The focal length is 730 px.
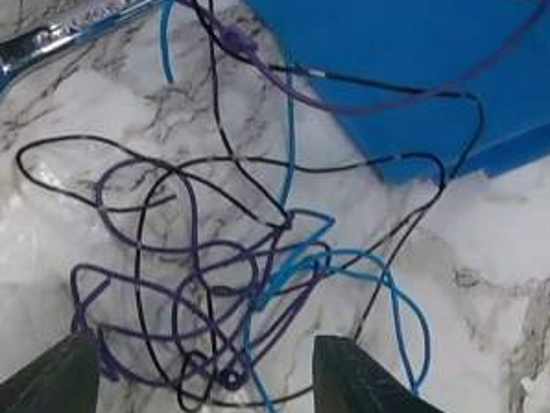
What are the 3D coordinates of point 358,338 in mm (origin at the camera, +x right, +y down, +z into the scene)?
(30, 48, 261)

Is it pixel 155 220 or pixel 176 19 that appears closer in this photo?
pixel 155 220

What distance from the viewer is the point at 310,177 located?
270 millimetres

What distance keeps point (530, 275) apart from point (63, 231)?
199 millimetres

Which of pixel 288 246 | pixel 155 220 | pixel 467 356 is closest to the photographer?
pixel 155 220

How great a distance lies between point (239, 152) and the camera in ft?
0.846

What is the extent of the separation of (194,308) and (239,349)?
0.80 inches

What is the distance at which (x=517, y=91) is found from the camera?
0.216m

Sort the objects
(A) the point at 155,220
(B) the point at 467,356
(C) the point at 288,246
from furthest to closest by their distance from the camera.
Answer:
1. (B) the point at 467,356
2. (C) the point at 288,246
3. (A) the point at 155,220

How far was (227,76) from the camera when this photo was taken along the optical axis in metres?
0.264

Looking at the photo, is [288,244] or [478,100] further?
[288,244]

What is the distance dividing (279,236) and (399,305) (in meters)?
0.056

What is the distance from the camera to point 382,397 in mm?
105

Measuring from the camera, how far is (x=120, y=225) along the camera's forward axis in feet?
0.753

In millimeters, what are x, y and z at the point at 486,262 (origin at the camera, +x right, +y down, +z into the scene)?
(87, 24, 302)

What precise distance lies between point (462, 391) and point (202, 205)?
4.93 inches

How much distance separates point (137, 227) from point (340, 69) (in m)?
0.091

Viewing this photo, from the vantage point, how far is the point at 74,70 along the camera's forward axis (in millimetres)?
236

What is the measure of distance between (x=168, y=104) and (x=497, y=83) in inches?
4.18

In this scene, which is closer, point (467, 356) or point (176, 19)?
point (176, 19)

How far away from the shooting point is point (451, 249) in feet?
0.965

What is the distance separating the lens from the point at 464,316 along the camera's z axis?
11.34 inches

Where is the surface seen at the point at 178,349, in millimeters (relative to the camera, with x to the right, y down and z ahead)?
(-31, 46, 227)
